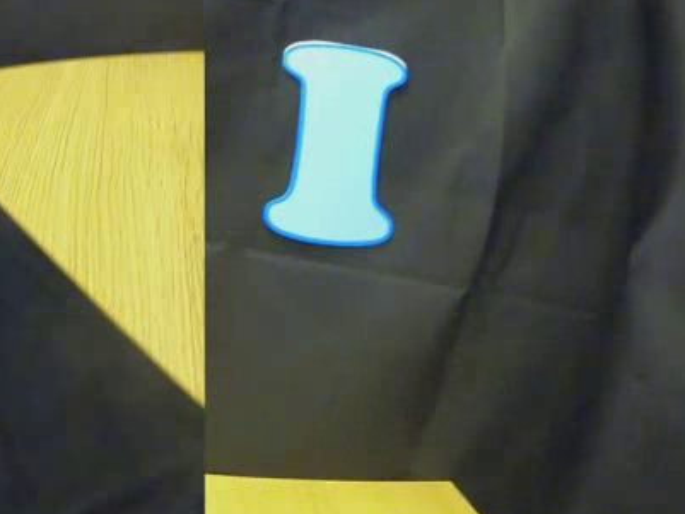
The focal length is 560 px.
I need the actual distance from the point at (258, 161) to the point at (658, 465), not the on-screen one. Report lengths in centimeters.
Around 82.2 centimeters, point to point.

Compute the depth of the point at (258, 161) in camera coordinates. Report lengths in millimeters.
It's roughly 740 millimeters from the lens.

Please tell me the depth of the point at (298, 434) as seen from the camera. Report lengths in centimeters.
About 74.7 centimeters.

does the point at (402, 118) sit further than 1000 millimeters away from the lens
No

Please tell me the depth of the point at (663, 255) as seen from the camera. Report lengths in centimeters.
Roughly 87.2 centimeters from the viewpoint.

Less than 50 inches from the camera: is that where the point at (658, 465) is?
Yes

